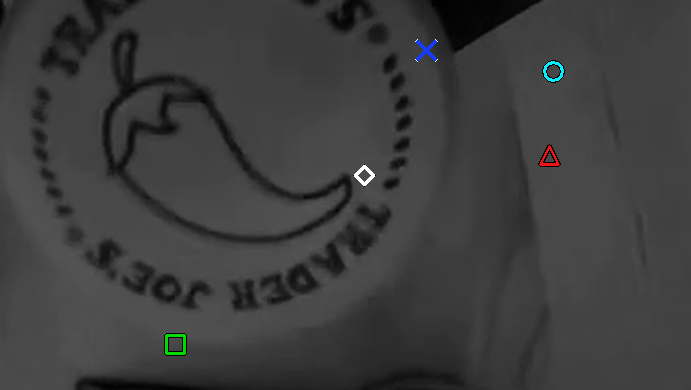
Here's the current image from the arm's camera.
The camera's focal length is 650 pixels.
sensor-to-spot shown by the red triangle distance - 19.4 centimeters
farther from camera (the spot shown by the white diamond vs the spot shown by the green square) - the spot shown by the green square
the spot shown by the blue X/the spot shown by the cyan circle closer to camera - the spot shown by the blue X
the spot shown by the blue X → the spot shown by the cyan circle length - 13.2 centimeters
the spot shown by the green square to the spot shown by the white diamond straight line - 14.1 centimeters
